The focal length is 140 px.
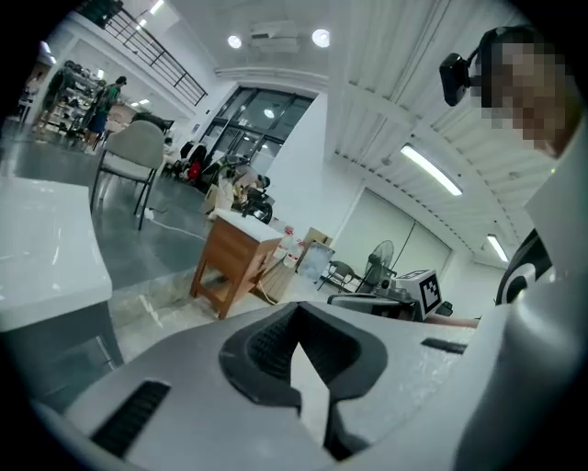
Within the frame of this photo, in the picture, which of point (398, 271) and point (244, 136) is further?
point (244, 136)

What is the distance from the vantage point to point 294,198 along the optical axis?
3.427 metres

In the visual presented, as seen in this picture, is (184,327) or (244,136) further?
(244,136)

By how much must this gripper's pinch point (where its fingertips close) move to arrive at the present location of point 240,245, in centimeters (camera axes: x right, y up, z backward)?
(-36.9, -2.8, -77.1)

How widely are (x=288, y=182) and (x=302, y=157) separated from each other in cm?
76.9

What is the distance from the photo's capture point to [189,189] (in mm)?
3407

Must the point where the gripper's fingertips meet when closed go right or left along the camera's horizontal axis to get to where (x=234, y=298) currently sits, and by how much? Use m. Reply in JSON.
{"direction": "left", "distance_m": 0.453}

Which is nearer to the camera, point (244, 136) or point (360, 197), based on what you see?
point (360, 197)

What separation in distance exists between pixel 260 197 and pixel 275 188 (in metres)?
1.031

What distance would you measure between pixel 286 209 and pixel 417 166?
2.984 metres

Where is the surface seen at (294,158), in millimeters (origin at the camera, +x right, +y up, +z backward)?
(-15, 1952, -3408)

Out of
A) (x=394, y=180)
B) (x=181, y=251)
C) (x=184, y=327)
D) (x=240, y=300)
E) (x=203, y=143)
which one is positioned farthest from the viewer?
(x=203, y=143)

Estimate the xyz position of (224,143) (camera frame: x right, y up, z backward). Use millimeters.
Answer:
(-2464, 3117, -4091)

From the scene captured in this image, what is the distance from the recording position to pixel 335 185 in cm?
330.4

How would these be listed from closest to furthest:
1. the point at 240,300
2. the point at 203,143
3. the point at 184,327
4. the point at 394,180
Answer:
the point at 184,327, the point at 240,300, the point at 394,180, the point at 203,143

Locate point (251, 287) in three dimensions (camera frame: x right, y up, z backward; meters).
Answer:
(-0.467, -0.584, -1.396)

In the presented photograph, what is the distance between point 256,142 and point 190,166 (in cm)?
235.3

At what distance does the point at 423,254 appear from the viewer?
310.2cm

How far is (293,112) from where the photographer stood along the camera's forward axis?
148.85 inches

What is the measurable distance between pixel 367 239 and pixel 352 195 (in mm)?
1176

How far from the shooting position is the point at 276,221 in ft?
9.151

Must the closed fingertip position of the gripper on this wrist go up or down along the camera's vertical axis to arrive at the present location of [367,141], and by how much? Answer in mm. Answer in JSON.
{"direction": "up", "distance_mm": 1806}

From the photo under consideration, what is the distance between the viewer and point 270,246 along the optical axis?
1181mm

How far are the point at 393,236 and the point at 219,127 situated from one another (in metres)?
6.903

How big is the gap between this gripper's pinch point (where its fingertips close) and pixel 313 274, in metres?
2.914

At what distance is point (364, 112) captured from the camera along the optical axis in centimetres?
160.5

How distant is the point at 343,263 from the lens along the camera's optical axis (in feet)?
9.445
